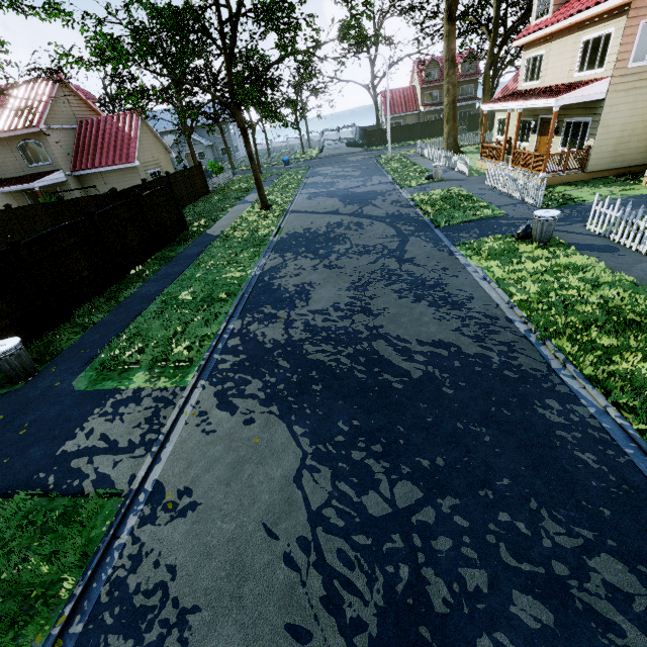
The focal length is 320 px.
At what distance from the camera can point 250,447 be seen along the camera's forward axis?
16.8ft

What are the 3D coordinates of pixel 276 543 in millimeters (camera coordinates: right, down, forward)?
(-565, 2644, 3891)

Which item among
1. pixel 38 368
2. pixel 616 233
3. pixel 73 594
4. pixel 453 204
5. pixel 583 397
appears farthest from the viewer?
pixel 453 204

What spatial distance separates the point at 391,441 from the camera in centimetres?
486

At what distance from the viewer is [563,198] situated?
13.2m

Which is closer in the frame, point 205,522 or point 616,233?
point 205,522

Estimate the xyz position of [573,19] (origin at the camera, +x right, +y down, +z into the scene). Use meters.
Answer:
(10.77, -13.08, 13.93)

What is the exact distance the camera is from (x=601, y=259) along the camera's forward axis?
28.0ft

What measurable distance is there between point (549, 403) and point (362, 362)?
10.3ft

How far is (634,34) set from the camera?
12.2 m

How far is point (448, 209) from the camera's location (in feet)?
46.7

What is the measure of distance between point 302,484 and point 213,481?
1333mm

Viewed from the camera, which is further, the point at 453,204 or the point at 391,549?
the point at 453,204

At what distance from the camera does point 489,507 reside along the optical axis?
12.8ft

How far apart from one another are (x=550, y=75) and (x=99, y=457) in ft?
78.9

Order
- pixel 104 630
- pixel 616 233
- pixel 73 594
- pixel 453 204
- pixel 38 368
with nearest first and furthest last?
pixel 104 630, pixel 73 594, pixel 38 368, pixel 616 233, pixel 453 204

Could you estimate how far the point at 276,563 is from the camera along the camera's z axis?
12.2ft

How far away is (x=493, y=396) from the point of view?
17.5ft

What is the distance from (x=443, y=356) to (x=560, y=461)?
2.51m

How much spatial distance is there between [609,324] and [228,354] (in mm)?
7759

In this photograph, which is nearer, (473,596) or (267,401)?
(473,596)

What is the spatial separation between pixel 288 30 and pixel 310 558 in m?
19.6

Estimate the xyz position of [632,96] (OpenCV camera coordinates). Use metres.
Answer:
(12.62, -9.27, 13.22)
